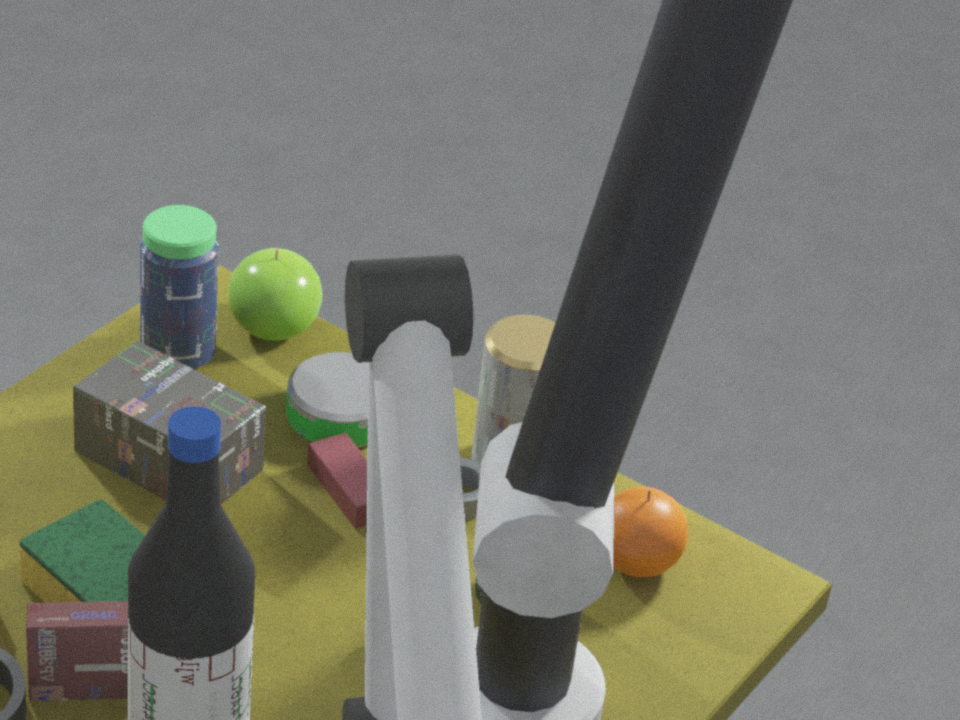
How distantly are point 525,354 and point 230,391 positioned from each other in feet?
0.731

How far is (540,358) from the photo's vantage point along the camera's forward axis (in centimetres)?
166.6

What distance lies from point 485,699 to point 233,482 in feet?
0.963

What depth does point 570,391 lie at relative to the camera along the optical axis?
1343mm

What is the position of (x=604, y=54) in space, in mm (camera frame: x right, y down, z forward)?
(202, -497, 3699)

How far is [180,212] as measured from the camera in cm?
176.4

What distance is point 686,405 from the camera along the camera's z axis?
298.8cm

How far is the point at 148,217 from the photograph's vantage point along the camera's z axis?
1.755 m

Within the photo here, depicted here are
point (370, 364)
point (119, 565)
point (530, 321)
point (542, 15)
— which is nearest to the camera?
point (370, 364)

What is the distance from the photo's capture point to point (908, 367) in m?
3.099

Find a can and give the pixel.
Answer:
(329, 398)

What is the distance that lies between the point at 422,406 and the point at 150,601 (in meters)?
0.252

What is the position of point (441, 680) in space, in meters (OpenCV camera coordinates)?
(-0.019, 0.158, 1.125)

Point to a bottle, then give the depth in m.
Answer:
(191, 591), 1.329 m

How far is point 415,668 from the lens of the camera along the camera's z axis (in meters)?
1.129

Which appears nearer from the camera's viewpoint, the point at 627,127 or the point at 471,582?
the point at 627,127

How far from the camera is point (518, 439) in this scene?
4.590 ft

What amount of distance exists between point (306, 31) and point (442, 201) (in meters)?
0.515

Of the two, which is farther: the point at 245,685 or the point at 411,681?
the point at 245,685
